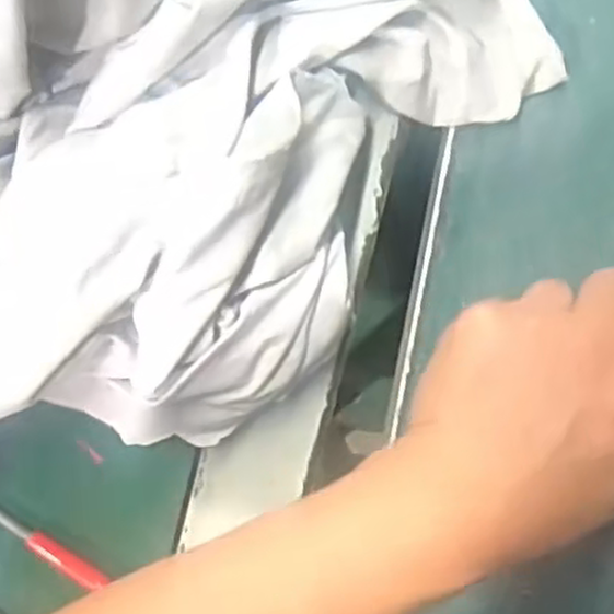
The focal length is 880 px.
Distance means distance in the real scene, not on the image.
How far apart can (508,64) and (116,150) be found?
171mm

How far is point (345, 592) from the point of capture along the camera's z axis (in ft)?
0.799

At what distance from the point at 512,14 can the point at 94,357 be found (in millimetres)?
225

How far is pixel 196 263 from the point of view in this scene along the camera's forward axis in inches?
11.25

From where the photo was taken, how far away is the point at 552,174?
381mm

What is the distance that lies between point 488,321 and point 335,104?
11.1 centimetres

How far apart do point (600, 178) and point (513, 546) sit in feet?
0.628

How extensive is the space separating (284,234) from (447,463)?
0.340 feet

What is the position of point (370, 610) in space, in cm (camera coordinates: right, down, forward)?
(1.8, 8.5, 24.6)

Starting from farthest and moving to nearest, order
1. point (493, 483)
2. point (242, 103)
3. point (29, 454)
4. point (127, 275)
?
1. point (29, 454)
2. point (242, 103)
3. point (127, 275)
4. point (493, 483)

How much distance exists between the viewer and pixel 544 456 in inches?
10.15

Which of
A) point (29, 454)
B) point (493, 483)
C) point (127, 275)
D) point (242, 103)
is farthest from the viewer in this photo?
point (29, 454)

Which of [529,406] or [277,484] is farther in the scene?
[277,484]

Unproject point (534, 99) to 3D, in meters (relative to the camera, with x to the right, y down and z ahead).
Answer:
(0.097, -0.089, 0.376)

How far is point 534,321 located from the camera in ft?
0.910

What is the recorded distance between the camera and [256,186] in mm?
292

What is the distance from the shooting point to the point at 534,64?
374mm

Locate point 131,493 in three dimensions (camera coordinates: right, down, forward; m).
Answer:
(-0.074, 0.079, 0.370)

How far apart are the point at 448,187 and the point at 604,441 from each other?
155 millimetres

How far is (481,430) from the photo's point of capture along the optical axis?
262mm

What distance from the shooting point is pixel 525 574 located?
0.389m

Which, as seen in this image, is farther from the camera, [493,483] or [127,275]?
[127,275]
